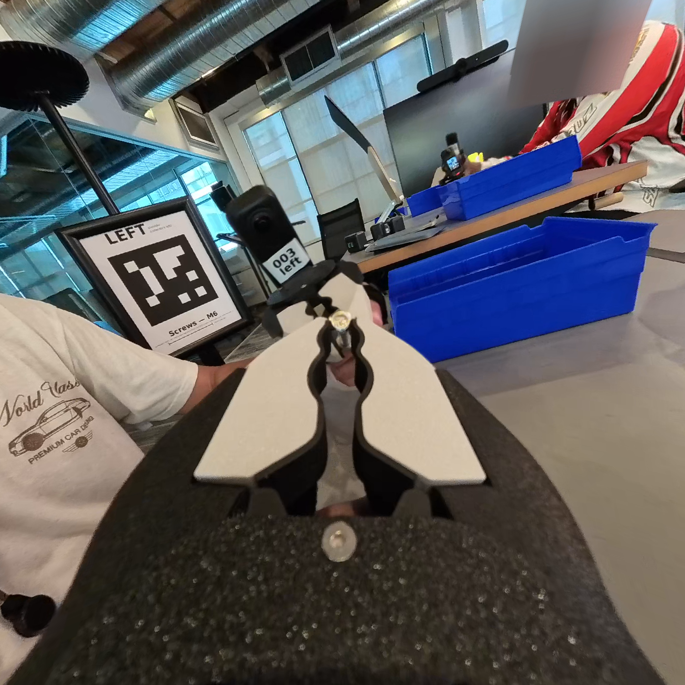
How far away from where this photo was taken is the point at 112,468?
1.234ft

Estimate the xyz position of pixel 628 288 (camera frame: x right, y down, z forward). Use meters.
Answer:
(0.332, -0.063, 0.334)

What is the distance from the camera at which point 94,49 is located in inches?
89.86

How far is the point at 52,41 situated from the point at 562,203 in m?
3.556

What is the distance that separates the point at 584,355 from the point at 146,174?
5338mm

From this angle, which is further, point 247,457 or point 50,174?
point 50,174

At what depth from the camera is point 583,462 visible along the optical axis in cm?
21.6

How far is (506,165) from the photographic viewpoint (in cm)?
70.5

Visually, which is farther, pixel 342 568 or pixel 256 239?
pixel 256 239

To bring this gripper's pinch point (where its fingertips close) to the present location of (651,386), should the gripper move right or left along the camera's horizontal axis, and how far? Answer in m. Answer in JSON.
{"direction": "right", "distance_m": 0.272}

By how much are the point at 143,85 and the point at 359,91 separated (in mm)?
2834

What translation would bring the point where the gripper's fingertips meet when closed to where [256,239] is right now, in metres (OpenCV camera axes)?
(-0.074, -0.080, 0.106)

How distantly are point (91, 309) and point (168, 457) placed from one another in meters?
5.430

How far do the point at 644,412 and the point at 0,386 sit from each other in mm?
611

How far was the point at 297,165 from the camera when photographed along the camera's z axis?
468.7cm

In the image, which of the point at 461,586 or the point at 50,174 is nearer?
the point at 461,586

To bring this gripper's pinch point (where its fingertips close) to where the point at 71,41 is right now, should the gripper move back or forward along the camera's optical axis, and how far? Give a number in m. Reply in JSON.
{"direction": "forward", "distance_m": 2.024}

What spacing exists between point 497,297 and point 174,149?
4.338 metres

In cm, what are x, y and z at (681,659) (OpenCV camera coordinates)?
(15.0, 14.0, 12.7)

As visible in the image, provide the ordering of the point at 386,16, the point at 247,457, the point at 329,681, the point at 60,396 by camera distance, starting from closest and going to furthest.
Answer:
the point at 329,681, the point at 247,457, the point at 60,396, the point at 386,16

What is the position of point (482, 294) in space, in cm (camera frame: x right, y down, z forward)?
(16.8, -5.8, 34.5)

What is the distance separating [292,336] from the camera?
0.364 ft

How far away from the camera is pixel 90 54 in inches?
90.90

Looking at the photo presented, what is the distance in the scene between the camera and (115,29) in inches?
86.48

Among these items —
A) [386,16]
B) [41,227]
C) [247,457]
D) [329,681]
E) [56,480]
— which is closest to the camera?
[329,681]

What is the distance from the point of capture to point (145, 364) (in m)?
0.426

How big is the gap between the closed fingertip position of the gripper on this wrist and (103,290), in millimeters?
627
